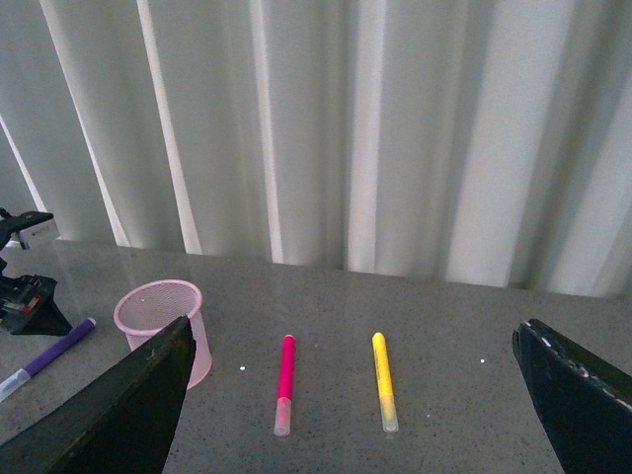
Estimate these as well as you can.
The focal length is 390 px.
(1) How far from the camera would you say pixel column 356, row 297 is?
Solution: 59.7 centimeters
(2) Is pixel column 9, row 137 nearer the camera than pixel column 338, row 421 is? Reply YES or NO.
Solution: NO
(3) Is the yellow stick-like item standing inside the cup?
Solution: No, it is lying flat outside the cup.
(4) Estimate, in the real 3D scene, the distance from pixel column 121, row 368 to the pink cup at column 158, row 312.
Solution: 40.2 centimeters
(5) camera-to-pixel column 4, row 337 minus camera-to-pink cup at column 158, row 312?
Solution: 8.1 centimeters
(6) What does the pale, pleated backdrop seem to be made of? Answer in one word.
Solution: Fabric
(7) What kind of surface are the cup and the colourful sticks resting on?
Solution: A flat, dark grey surface
